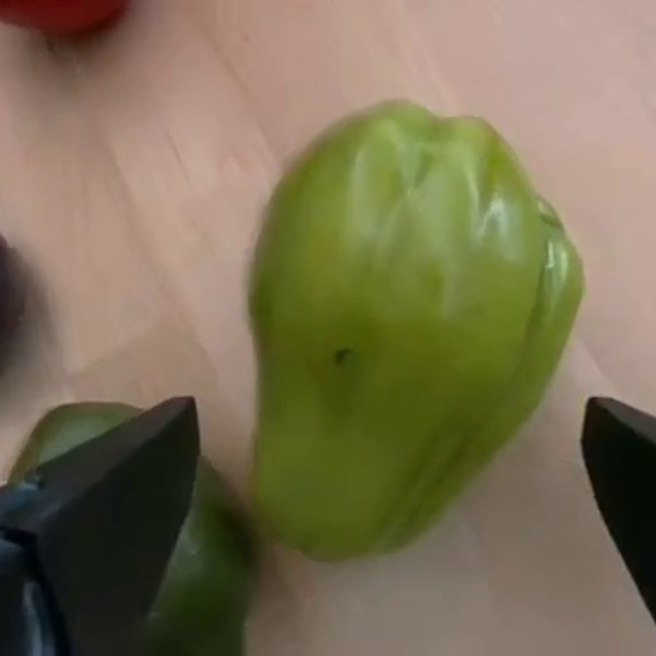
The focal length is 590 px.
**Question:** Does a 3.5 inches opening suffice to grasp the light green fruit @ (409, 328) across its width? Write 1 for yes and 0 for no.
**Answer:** 1

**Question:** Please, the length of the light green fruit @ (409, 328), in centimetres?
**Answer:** 9.9 centimetres

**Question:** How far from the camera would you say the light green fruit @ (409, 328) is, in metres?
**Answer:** 0.117 metres

